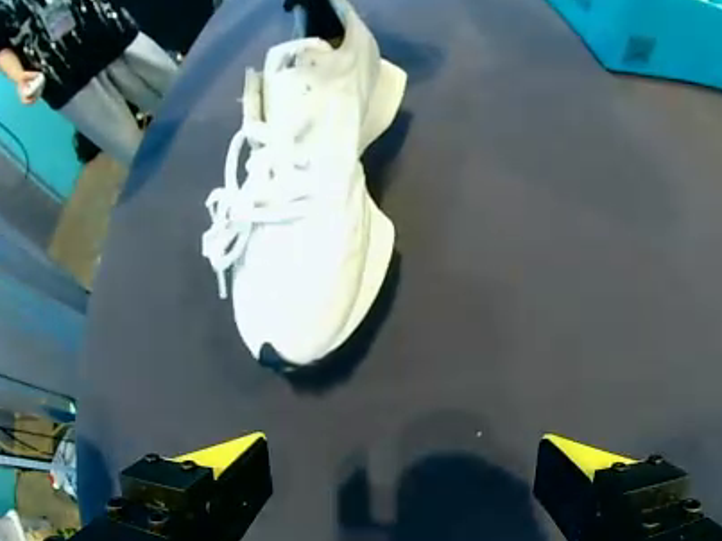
what depth is the spot at (665, 504) at
[cm]
The camera is 5.0 cm from the spot at (665, 504).
what is distance between the spot at (314, 149) and the spot at (524, 500)
[cm]
Approximately 26.7 cm.
Estimate the distance between the camera and the spot at (319, 504). [cm]
The spot at (319, 504) sits about 22.2 cm away.
Quick one: depth of the spot at (592, 441) in cm?
Looks like 19.9 cm.
Guess how far the spot at (706, 280) is from the lens. [cm]
About 22.2 cm.
is the camera less than 9.3 cm away from the spot at (524, 500)
no
What depth does the camera see the spot at (104, 248) at in cm?
38.7 cm or so.
